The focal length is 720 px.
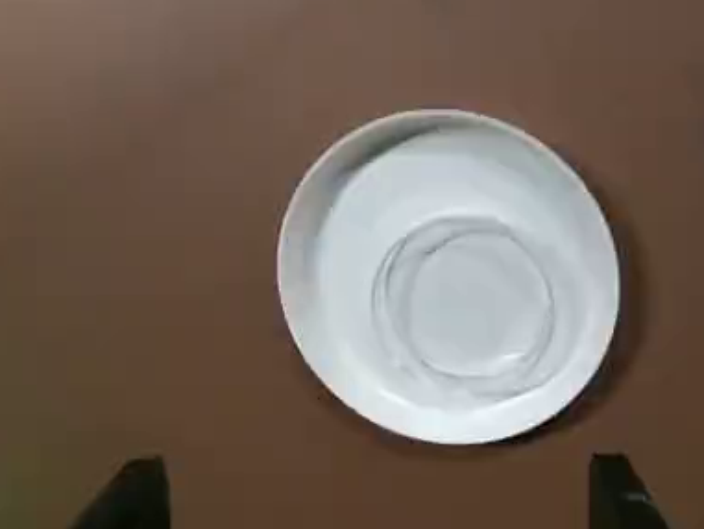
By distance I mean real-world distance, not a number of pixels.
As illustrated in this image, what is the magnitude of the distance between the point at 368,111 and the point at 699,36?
0.563ft

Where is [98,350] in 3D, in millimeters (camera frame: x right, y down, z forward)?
(-162, 54, 484)

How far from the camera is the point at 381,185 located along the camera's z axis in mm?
391

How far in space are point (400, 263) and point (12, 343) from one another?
27.9 cm

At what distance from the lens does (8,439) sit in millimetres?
529

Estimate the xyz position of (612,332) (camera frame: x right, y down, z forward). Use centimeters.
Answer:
(13.5, 3.5, 36.2)

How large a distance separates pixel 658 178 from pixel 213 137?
247 mm

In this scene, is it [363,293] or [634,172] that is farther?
[363,293]

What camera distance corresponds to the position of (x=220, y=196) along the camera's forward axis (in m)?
0.427

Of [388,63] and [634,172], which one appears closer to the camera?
[634,172]

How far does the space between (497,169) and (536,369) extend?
0.111m

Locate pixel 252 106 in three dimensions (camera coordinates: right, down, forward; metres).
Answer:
(-0.056, -0.089, 0.405)

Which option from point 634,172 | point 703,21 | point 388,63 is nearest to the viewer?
point 703,21

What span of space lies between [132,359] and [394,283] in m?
0.187

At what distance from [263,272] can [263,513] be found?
0.161 meters

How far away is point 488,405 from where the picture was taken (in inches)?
15.66

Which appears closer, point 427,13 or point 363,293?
point 427,13

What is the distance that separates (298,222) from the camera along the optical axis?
40.1 centimetres

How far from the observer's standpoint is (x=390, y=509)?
448 millimetres

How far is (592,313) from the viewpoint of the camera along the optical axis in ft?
1.205

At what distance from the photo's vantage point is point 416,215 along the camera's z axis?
0.389m

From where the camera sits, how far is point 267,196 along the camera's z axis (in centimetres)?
41.8

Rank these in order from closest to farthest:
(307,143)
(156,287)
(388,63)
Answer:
(388,63)
(307,143)
(156,287)
